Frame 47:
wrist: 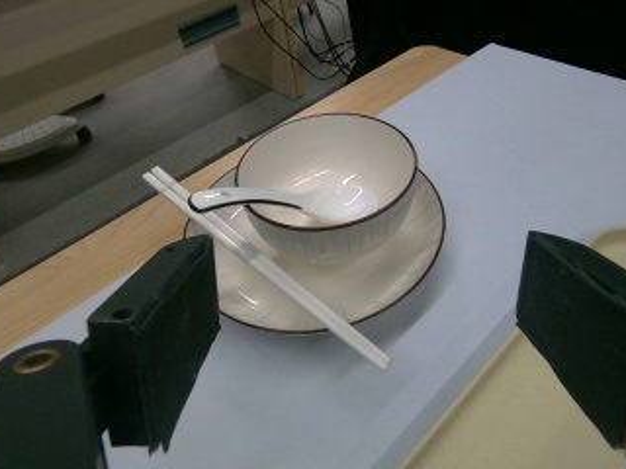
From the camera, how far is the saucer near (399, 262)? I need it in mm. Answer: 281
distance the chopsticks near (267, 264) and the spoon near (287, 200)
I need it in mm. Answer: 41
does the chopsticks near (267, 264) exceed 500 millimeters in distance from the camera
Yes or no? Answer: No
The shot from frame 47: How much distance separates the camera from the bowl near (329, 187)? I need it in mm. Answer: 306
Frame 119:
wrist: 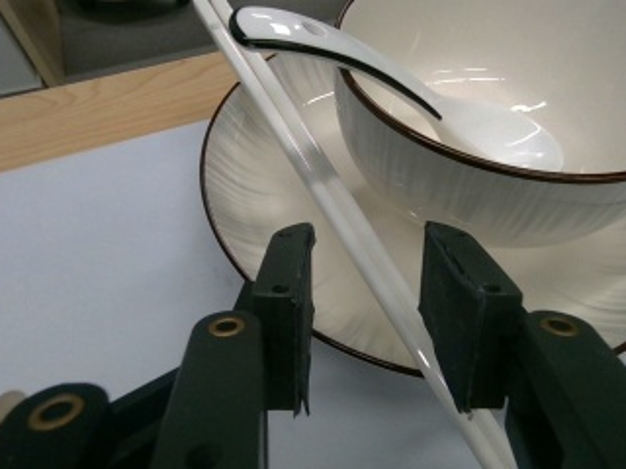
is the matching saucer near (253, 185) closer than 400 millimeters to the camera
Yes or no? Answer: Yes
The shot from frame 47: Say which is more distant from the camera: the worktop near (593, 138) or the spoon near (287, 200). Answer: worktop
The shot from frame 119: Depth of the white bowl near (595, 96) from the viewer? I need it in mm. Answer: 151
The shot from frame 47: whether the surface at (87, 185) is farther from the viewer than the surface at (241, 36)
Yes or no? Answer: No
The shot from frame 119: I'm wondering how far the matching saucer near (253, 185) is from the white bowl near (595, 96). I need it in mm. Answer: 131
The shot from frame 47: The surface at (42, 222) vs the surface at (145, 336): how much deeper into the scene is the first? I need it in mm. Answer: 1275
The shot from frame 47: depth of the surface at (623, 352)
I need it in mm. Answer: 67
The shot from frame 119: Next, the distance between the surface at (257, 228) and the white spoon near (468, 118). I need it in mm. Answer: 90
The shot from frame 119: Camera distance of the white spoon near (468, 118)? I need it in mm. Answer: 160
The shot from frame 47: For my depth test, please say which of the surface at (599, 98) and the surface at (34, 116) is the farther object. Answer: surface at (34, 116)
